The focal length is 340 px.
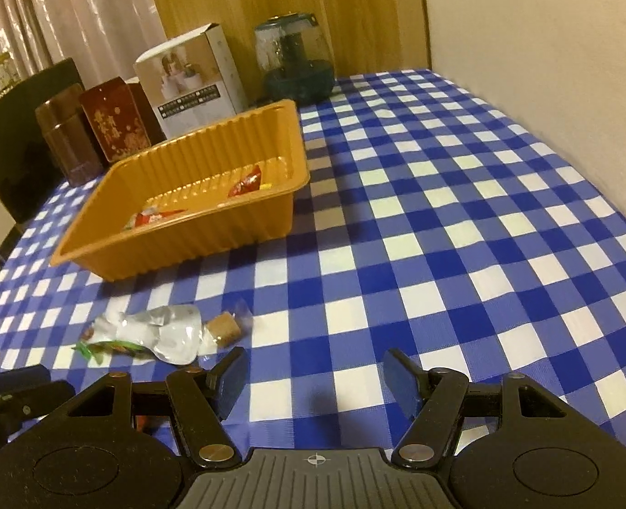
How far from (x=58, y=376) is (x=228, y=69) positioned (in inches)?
20.57

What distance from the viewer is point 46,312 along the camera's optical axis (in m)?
0.31

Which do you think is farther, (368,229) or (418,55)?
(418,55)

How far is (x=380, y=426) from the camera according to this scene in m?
0.17

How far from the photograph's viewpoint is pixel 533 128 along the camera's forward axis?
369 mm

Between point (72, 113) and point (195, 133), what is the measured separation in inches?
13.50

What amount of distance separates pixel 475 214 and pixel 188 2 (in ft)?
2.02

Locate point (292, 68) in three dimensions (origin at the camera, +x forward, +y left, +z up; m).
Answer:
(0.501, 0.033, 0.307)

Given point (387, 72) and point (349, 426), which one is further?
point (387, 72)

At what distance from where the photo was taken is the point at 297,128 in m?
0.33

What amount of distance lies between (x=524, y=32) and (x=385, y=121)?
0.24 metres

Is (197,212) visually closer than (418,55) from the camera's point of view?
Yes

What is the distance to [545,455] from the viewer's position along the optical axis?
1.79 inches

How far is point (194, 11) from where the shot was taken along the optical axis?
1.628 feet

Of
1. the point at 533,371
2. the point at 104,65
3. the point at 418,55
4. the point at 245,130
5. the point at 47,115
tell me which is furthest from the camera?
the point at 104,65

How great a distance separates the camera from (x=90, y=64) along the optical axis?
3.807 feet

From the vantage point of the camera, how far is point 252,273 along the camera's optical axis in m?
0.29

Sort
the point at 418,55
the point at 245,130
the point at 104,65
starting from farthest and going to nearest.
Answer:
the point at 104,65 → the point at 418,55 → the point at 245,130

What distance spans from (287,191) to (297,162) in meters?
0.04

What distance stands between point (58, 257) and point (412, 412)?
342 mm

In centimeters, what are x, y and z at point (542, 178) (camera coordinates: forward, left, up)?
(30.0, -24.6, 8.5)

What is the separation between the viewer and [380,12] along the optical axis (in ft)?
1.78

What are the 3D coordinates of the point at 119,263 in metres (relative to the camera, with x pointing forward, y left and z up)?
(0.301, 0.193, -0.007)
